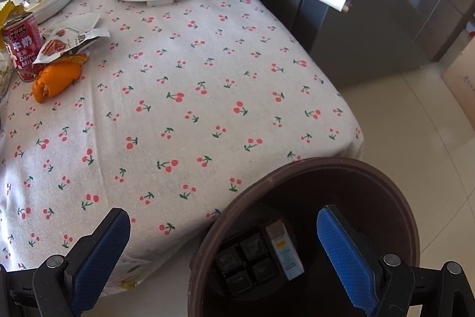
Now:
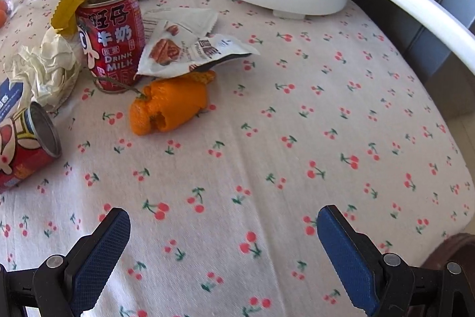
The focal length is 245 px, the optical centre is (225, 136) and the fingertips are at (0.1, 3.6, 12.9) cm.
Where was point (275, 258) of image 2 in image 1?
[102, 165]
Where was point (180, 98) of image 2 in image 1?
[56, 73]
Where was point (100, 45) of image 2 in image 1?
[15, 51]
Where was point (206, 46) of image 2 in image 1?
[82, 39]
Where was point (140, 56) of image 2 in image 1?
[38, 53]
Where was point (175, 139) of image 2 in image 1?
[58, 101]
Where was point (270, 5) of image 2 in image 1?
out of view
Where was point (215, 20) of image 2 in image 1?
[98, 19]
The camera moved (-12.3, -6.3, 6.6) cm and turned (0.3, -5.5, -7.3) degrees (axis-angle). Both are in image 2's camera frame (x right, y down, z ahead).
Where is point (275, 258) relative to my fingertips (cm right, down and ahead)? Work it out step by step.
Same point in image 1: (102, 165)
Lens distortion: too large to triangulate
Estimated depth ~ 14.0 cm
Right of the camera ~ 3.2 cm
Down from the camera ~ 7.8 cm
From the fingertips = (right, down, depth) - fingertips = (3.2, 7.8, 14.0) - (0.1, 3.6, 12.9) = (3.1, 4.2, 1.1) cm
Would closing now pinch that exact spot? no
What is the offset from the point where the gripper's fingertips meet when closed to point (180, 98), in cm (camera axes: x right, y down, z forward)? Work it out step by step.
Same point in image 1: (56, 73)
Lens distortion: too large to triangulate
Estimated depth ~ 16.5 cm
Right of the camera = (x - centre x) * depth / focal length = (180 - 225) * 16.5 / 245 = -3.0 cm
Down from the camera = (y - centre y) * depth / focal length = (98 - 136) * 16.5 / 245 = -2.6 cm
From the fingertips = (right, down, depth) - fingertips = (-3.0, -2.6, 16.5) - (0.1, 3.6, 12.9) = (-3.1, -6.2, 3.6) cm
Would closing now pinch that exact spot? no
